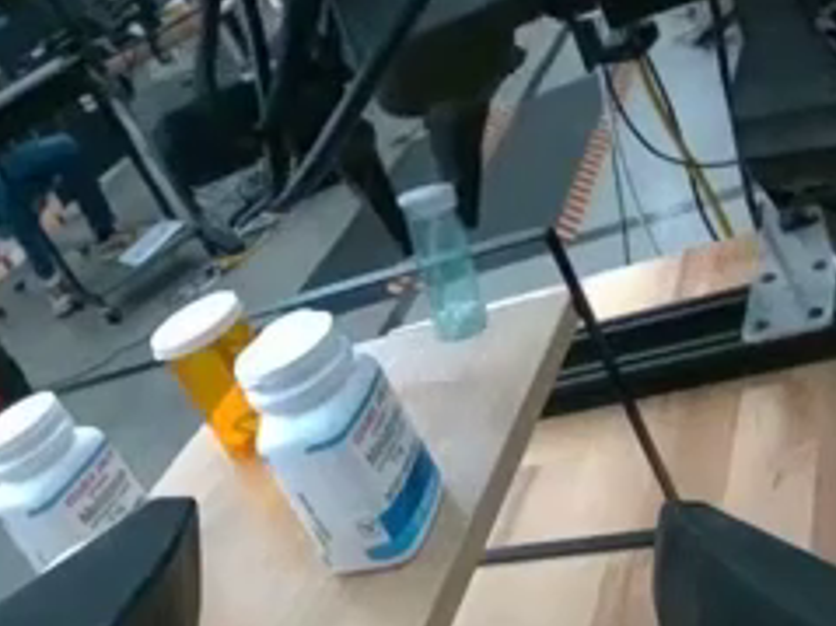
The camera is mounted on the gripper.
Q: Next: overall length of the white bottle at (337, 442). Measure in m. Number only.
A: 0.090
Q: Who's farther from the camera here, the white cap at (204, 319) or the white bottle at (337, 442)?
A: white cap
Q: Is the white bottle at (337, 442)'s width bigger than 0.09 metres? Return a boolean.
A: False
